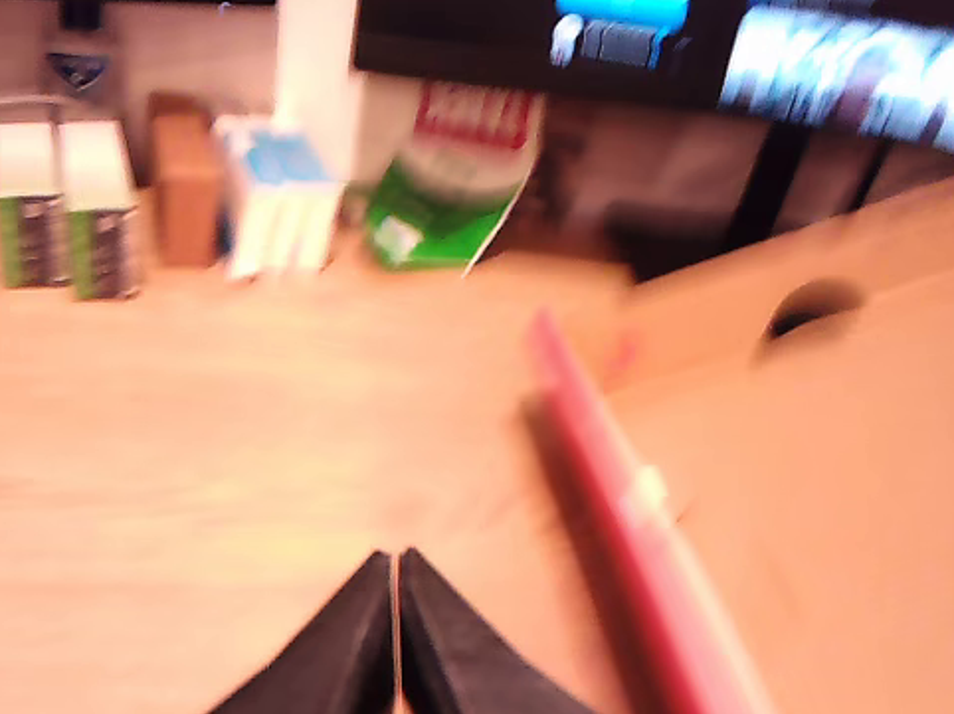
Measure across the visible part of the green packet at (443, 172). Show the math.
True span ~ 7.8 cm
Edge pixels: (399, 150), (513, 207)
Span in the image = sqrt((513 - 399)**2 + (207 - 150)**2) = 127 px
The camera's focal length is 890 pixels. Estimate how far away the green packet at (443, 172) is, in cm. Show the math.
Distance = focal length * true span / span in the image = 890 * 7.8 / 127 = 54.7 cm
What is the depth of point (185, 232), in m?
0.510
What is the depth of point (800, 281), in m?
0.414
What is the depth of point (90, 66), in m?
0.546
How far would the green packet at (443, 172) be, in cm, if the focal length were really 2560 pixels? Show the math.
Distance = focal length * true span / span in the image = 2560 * 7.8 / 127 = 157.2 cm
